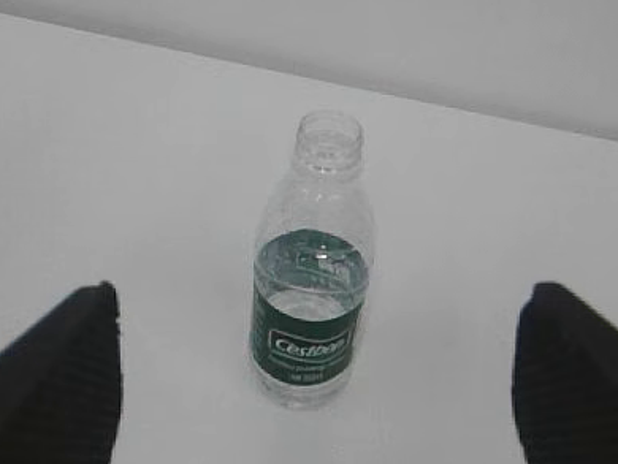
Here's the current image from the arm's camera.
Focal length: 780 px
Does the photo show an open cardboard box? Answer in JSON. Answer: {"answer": false}
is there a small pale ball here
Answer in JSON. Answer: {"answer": false}
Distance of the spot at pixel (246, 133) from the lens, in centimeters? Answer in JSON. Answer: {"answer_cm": 62.4}
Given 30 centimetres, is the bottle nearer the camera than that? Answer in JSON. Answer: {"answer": false}
